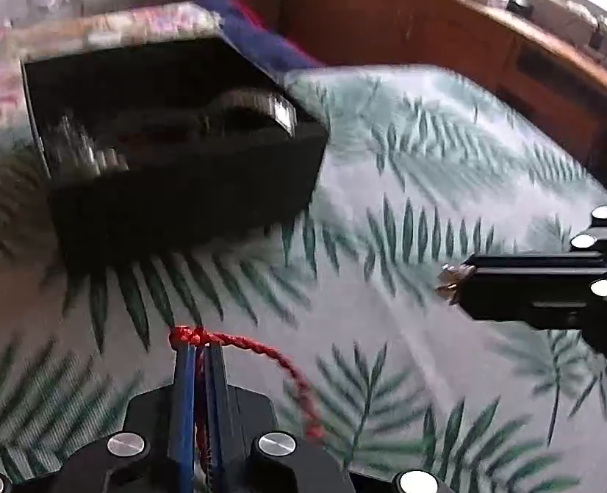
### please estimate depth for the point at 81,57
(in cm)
22.3cm

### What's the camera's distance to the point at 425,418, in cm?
17.5cm

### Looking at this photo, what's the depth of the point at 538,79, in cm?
112.4cm

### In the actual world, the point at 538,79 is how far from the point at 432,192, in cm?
112.7cm

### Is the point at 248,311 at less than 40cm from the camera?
Yes

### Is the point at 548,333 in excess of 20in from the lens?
No

